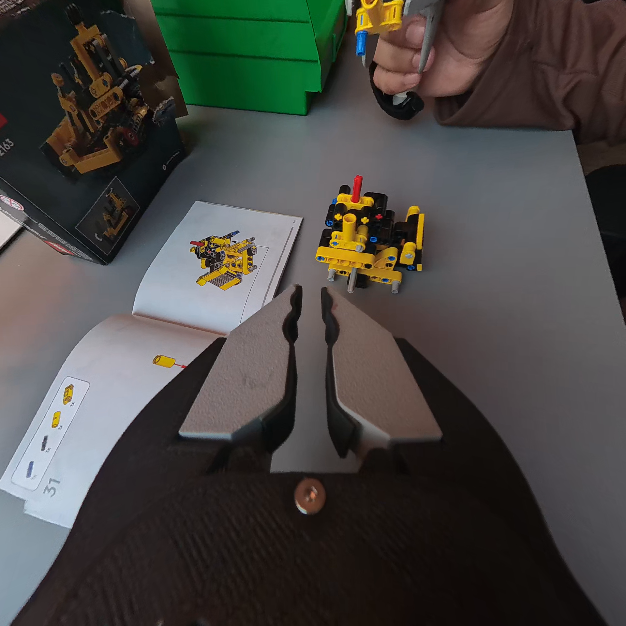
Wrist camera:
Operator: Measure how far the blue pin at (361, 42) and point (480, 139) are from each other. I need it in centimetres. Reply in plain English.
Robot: I'd say 19.9 cm.
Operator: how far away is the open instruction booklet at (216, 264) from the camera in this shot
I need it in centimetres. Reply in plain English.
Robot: Roughly 20.5 cm.
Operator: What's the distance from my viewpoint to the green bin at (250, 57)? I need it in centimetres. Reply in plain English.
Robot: The green bin at (250, 57) sits about 24.9 cm away.
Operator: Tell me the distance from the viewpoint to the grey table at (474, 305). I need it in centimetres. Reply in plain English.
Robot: I'd say 19.1 cm.
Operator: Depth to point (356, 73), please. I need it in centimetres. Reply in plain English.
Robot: It's roughly 32.5 cm from the lens.
